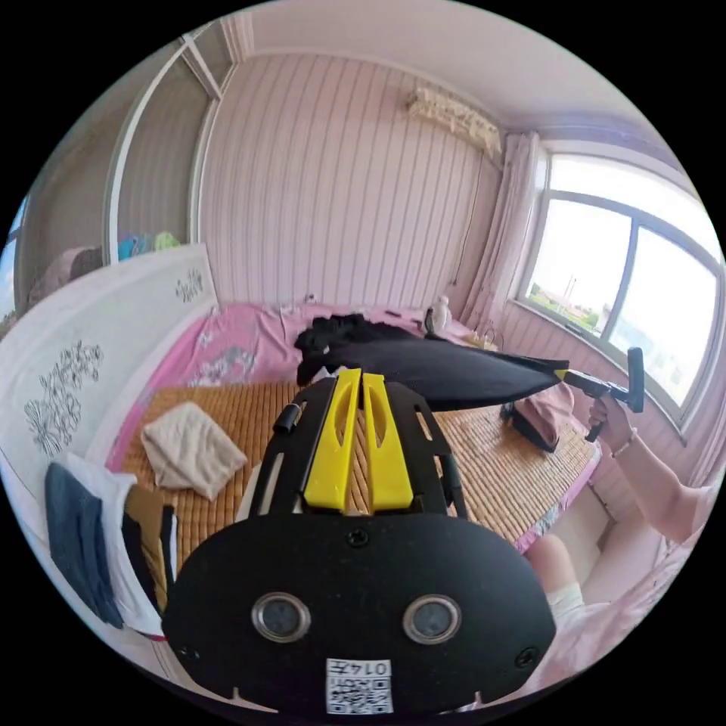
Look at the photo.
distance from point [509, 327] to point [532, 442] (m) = 1.69
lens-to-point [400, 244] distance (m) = 1.81
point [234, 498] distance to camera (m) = 0.45
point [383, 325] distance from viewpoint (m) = 1.62
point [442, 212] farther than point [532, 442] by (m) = 0.89
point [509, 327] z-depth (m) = 2.02
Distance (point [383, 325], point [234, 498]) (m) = 1.45
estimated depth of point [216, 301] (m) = 1.55
